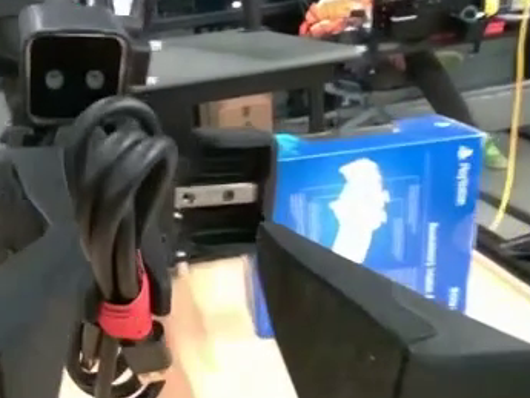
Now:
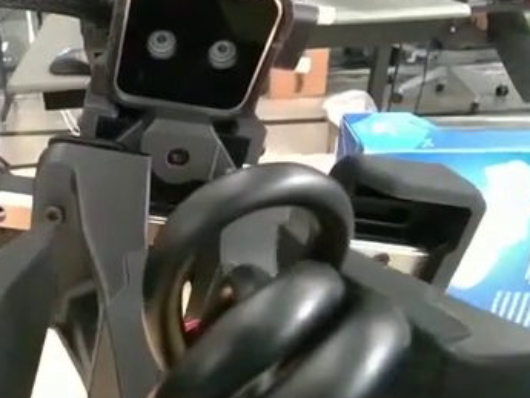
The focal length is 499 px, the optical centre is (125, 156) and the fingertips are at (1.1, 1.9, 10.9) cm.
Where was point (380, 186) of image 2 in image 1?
[211, 142]
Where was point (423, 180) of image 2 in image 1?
[239, 136]
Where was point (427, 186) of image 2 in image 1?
[242, 138]
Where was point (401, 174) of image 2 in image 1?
[224, 134]
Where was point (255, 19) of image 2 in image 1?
[109, 53]
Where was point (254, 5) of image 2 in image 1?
[106, 44]
